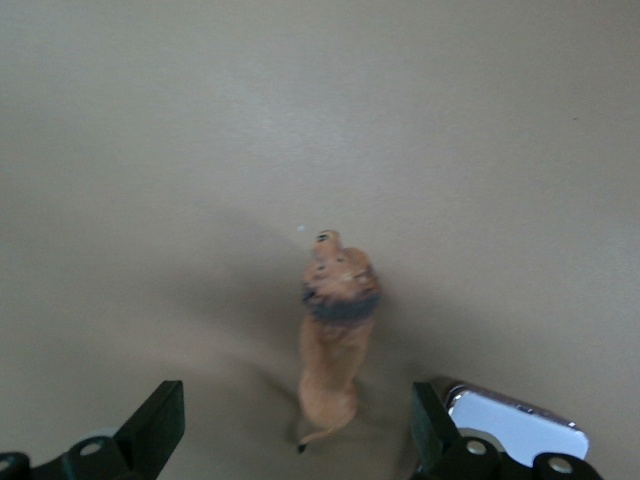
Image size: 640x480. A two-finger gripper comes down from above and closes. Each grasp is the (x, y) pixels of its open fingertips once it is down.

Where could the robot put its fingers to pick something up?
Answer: [[279, 331], [395, 341]]

